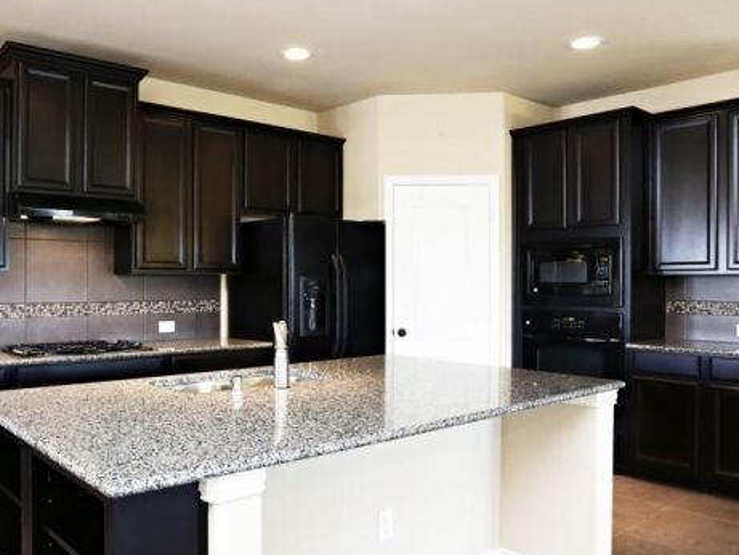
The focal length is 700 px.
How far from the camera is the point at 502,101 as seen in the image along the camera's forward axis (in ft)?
16.9

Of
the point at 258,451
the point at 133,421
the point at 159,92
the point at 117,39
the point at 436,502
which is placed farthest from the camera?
the point at 159,92

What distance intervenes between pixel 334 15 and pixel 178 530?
9.28ft

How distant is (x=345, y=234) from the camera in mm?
4851

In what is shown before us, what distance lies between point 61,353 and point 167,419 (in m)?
1.97

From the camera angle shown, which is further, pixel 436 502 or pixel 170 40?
pixel 170 40

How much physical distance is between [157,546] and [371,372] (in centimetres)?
158

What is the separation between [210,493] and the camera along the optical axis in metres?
1.50

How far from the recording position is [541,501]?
9.80 feet

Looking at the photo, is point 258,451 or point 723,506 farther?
point 723,506

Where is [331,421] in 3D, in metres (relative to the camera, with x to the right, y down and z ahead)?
(-0.11, 0.41, 1.97)

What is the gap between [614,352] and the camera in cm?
468

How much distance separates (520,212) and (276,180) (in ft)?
5.78

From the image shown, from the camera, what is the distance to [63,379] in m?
3.50

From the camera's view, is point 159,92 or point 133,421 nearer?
point 133,421

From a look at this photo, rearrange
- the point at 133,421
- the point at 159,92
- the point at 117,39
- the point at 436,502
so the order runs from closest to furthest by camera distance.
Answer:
the point at 133,421 < the point at 436,502 < the point at 117,39 < the point at 159,92

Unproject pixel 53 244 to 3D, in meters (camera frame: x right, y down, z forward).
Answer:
(-1.92, -0.20, 4.13)

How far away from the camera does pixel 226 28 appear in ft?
12.1

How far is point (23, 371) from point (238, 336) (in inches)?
66.8

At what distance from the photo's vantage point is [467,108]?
518cm

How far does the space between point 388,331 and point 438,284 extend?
19.5 inches

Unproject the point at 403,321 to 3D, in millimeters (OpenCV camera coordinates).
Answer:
(235, 323, 5149)

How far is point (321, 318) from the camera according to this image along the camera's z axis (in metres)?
4.69
